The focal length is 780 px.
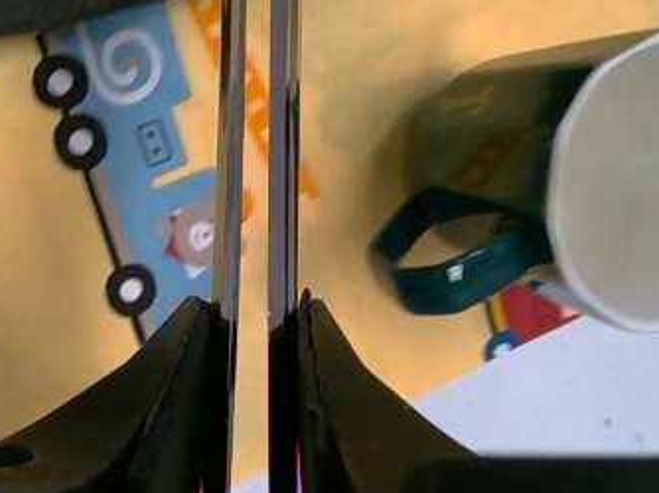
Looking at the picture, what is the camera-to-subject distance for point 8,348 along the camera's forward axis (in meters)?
0.264

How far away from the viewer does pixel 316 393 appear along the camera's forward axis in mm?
96

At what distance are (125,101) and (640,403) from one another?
27.7cm

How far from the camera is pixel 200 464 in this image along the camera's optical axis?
0.406 ft

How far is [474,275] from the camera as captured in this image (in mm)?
212

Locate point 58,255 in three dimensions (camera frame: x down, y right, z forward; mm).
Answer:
(3, -95, 265)

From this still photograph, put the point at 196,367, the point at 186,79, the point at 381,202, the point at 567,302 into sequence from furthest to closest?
the point at 381,202 > the point at 186,79 > the point at 567,302 > the point at 196,367

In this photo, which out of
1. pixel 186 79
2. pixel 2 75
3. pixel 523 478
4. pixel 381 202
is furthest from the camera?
pixel 381 202

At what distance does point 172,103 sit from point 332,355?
0.599 ft

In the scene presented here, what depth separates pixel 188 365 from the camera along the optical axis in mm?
109

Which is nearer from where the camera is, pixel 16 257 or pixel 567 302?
pixel 567 302

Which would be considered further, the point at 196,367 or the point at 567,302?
the point at 567,302

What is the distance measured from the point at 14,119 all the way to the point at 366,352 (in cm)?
16.1

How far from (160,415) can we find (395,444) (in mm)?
28

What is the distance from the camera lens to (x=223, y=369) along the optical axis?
0.443 feet

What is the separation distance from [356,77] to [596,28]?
0.114 m

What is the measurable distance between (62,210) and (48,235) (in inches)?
0.40

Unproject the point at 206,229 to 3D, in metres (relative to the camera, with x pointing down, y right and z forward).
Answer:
(-0.006, -0.046, 0.283)

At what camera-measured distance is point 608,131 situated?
0.698 feet

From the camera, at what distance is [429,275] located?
21.4 centimetres

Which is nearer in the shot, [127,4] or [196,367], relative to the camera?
[196,367]

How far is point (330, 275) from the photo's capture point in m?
0.305

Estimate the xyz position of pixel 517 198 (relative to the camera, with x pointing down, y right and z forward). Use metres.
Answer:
(-0.014, 0.053, 0.222)
